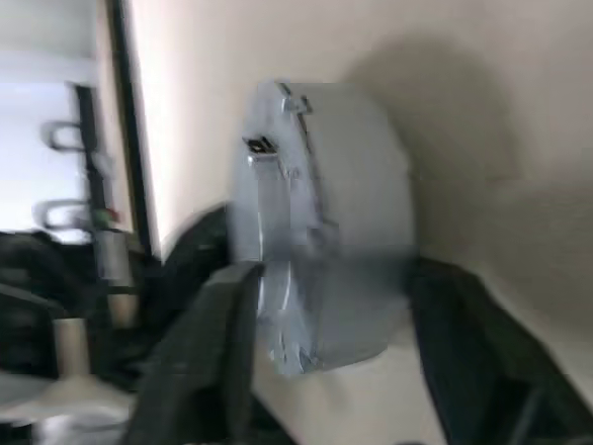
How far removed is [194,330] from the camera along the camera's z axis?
7.0cm

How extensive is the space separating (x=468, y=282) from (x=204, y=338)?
55 mm

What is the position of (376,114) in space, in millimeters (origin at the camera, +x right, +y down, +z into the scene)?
(21, -28, 107)

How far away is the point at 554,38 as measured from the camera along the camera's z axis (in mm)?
86

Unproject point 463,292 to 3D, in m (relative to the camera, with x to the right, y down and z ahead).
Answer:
(0.034, 0.014, 0.081)

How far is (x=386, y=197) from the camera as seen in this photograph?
0.309 feet

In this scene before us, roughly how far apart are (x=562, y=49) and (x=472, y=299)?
0.182 feet

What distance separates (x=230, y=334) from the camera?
6.9cm

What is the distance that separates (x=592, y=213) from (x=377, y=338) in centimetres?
5.5

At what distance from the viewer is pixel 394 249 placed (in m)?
0.10

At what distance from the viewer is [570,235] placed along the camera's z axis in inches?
3.41

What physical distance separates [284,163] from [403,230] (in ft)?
0.11

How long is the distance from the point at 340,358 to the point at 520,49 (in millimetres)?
84

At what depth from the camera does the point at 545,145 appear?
0.09 m

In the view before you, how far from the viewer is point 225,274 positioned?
0.314 ft

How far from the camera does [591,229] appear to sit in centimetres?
8.3

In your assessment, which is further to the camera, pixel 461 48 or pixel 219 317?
pixel 461 48

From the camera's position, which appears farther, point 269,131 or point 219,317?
point 269,131

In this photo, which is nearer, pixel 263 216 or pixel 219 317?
pixel 219 317

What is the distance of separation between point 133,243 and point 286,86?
139 millimetres

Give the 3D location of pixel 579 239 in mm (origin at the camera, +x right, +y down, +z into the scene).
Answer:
(60, 4, 86)
